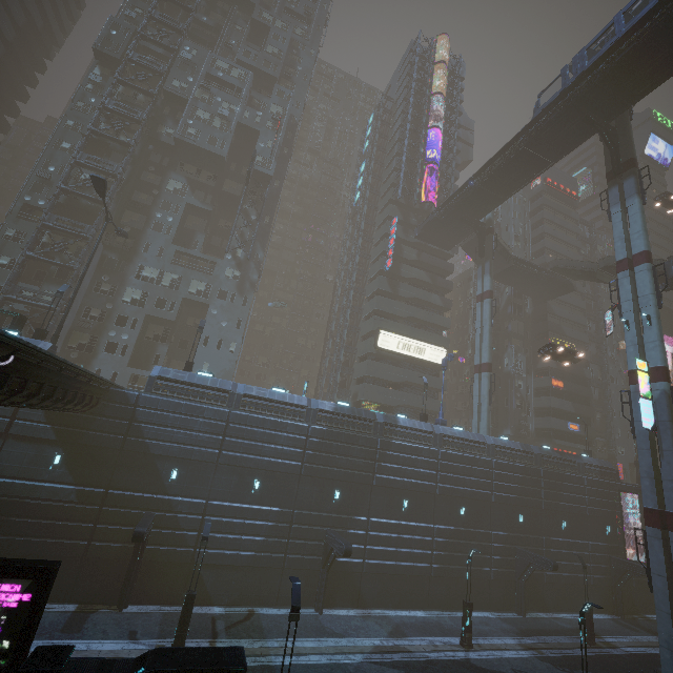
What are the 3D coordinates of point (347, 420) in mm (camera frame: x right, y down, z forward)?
(909, 6882, 27703)

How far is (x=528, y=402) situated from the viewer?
51250mm

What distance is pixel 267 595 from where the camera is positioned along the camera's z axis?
73.7 ft

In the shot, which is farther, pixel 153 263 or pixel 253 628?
pixel 153 263

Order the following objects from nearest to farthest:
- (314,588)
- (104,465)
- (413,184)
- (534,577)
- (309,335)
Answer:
(104,465) < (314,588) < (534,577) < (413,184) < (309,335)

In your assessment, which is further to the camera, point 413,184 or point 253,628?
point 413,184

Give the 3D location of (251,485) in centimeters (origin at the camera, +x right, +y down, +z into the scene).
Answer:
(-597, 1049, 2372)

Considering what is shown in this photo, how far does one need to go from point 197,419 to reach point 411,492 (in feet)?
59.0

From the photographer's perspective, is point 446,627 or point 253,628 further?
point 446,627

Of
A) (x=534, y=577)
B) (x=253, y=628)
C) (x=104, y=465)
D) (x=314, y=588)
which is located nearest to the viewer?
(x=253, y=628)

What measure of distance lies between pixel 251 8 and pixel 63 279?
166 ft

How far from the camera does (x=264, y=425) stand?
24781mm

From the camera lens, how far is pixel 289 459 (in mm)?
24844

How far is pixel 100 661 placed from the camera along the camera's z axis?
32.9ft

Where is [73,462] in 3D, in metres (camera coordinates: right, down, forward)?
(-16.07, 7.67, 20.53)

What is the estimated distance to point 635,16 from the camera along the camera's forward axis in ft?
79.9

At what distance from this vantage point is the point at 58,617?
17.5m

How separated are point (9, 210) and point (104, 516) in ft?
110

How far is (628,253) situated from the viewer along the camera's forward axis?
87.1 ft

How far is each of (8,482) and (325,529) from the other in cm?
1951

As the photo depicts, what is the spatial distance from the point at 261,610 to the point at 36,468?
16.3m

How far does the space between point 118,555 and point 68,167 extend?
123ft

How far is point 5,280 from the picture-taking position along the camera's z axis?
33.2m
